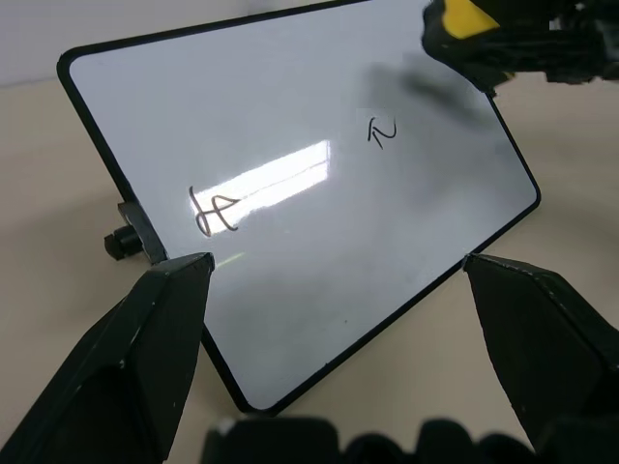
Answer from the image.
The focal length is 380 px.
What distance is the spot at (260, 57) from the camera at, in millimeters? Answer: 208 millimeters.
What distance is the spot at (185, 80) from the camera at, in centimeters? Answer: 18.5 centimeters.
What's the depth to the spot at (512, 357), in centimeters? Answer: 8.1 centimeters.
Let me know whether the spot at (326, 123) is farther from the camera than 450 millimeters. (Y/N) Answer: N.
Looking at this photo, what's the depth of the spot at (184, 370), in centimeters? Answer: 8.2 centimeters.
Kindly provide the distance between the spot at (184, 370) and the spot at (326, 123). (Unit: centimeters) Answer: 17.2 centimeters.
